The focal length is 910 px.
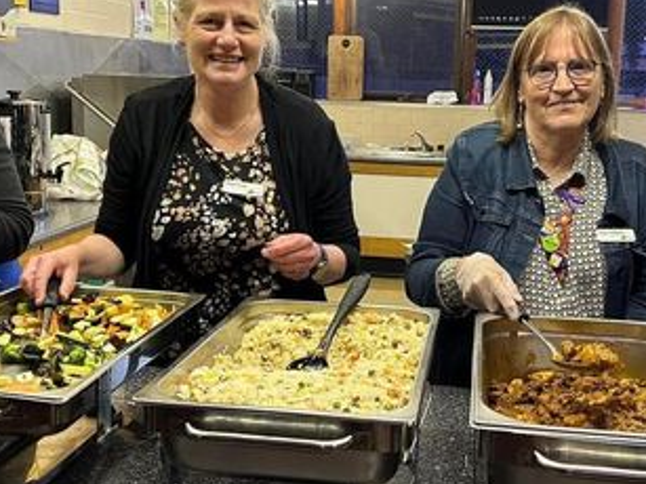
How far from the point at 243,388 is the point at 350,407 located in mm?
160

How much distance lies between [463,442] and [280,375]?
15.5 inches

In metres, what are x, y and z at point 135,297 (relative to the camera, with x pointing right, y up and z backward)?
(-0.32, -0.10, -1.58)

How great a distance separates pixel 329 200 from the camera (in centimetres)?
190

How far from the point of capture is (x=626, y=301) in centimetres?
178

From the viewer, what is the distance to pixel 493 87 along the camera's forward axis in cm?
641

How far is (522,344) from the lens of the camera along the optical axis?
140cm

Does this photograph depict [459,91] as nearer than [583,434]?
No

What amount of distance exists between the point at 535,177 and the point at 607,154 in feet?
0.51

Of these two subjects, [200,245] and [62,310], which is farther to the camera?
[200,245]

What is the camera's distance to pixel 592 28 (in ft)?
5.55

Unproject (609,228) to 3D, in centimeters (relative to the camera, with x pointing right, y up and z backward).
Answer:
(56, 3, -176)

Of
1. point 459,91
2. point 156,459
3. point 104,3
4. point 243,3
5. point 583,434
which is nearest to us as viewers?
point 583,434

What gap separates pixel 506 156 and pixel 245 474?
1.00m

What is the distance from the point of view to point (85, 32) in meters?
4.73

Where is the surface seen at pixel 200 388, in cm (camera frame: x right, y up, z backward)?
(-15, -18, -116)

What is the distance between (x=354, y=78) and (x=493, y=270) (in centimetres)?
537

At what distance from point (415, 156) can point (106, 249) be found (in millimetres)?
4189

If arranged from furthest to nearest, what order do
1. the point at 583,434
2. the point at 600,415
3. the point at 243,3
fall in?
the point at 243,3 → the point at 600,415 → the point at 583,434

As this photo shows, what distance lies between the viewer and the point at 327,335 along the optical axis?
4.54ft

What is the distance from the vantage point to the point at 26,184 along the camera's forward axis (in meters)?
3.53

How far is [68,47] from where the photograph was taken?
456 cm

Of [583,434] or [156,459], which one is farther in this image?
[156,459]
